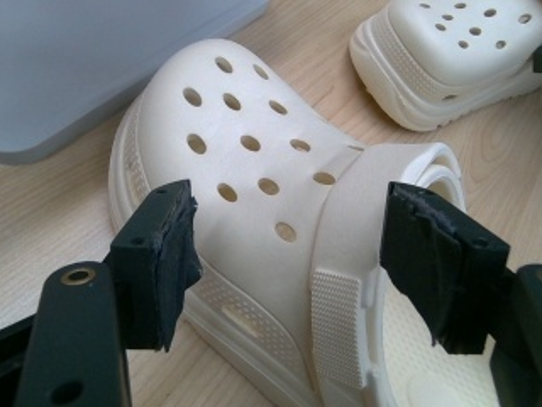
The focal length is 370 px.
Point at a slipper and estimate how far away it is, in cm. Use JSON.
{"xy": [295, 307], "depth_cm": 12.7}
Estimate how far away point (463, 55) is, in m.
0.243
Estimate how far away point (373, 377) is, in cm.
11.2
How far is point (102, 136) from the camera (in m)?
0.206
